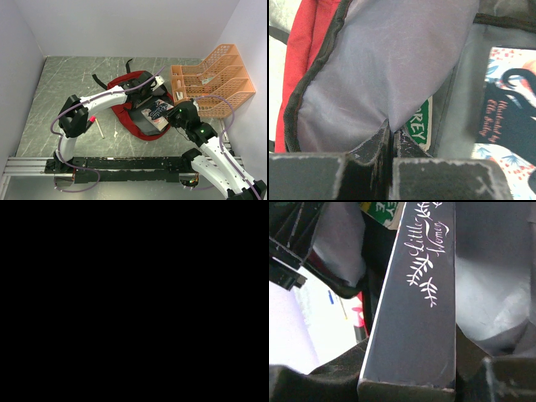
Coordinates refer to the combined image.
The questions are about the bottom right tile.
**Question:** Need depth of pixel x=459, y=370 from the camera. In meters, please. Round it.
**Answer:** 0.07 m

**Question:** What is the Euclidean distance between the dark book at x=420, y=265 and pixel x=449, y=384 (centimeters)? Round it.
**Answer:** 4 cm

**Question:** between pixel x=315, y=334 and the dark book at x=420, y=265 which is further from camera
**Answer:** Pixel x=315, y=334

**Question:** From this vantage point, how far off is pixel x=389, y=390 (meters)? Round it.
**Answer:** 0.06 m

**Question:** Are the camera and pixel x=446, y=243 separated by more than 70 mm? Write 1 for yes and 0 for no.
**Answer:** 1

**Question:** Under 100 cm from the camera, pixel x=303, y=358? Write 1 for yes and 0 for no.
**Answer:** 1

